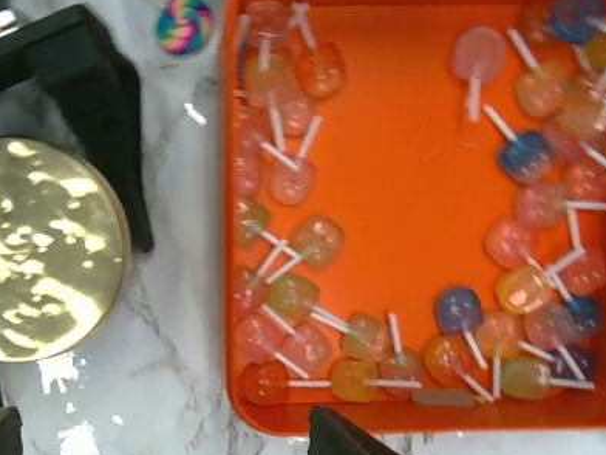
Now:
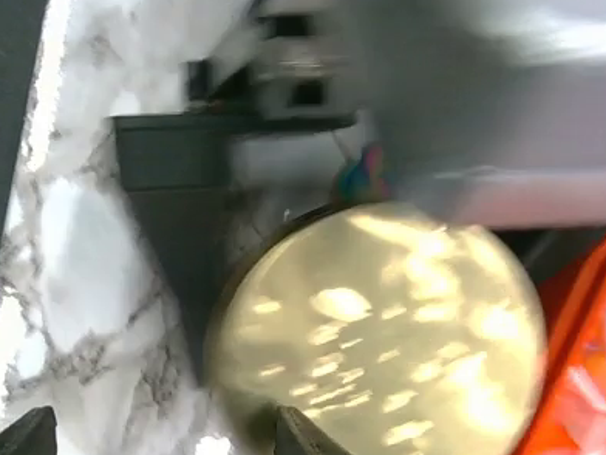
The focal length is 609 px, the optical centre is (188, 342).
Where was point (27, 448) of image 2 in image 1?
on the gripper
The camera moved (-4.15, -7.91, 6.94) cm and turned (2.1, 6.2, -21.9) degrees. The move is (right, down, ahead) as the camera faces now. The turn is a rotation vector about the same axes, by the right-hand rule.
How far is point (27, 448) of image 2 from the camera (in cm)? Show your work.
Same point in image 1: it moves with the camera, so can't triangulate
Depth by eye ≈ 12.2 cm
